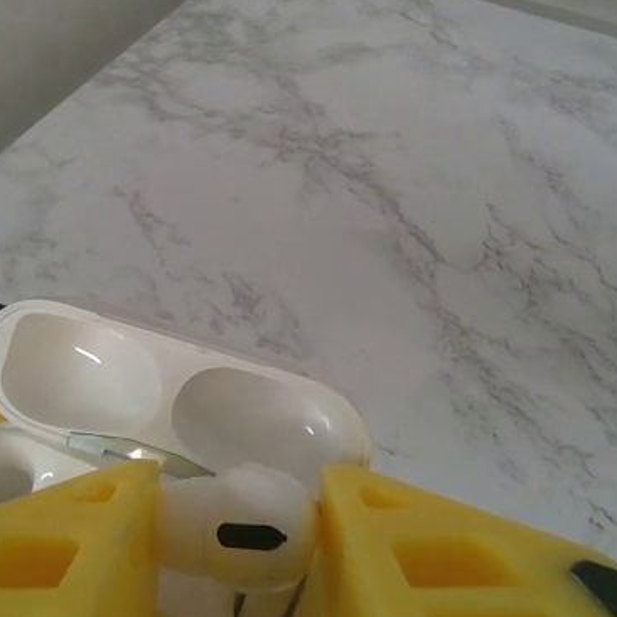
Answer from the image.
the white earbud width estimate (centimetres) ... 2.0
